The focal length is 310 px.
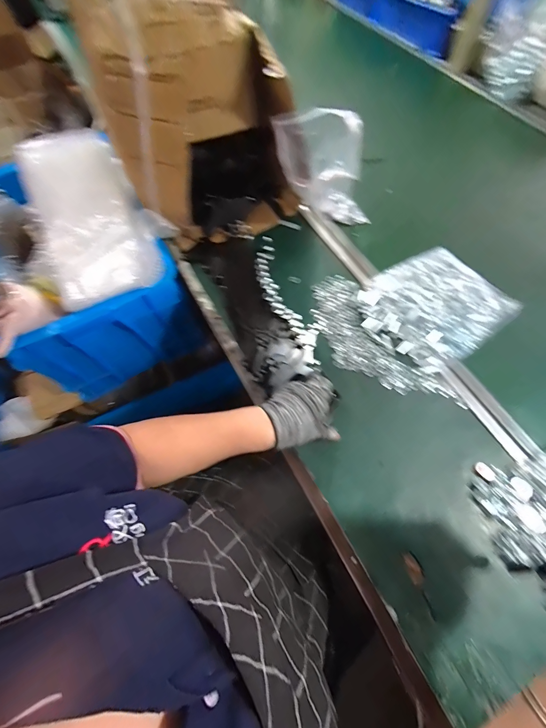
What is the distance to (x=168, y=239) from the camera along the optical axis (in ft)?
2.066

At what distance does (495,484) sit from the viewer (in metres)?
0.426

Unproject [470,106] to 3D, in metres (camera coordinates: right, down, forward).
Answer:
(0.665, -0.867, 1.040)

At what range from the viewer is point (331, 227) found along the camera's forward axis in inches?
25.64

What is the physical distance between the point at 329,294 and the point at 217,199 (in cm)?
31.2

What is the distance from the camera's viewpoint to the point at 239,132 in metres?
0.576

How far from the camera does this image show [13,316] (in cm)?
54.0

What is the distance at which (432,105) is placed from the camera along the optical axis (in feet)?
3.551

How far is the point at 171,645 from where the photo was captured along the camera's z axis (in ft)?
0.653

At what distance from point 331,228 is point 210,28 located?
0.372 metres

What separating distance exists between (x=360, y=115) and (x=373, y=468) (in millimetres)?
1339

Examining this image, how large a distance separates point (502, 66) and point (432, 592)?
1.231 metres

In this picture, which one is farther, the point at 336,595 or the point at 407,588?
the point at 336,595

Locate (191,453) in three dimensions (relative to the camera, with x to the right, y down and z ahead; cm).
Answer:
(-10.1, 11.0, 38.2)

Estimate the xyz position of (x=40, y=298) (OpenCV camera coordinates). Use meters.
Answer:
(-0.442, -0.124, 0.585)

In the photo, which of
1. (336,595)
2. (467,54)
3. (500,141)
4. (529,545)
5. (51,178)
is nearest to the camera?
(529,545)

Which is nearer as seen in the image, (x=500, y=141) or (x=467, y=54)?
(x=467, y=54)

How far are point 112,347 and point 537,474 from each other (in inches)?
30.46

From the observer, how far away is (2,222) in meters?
0.696

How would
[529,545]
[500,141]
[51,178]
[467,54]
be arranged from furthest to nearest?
[500,141] > [467,54] > [51,178] > [529,545]

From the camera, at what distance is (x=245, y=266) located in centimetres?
60.8

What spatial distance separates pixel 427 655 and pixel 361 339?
421 mm
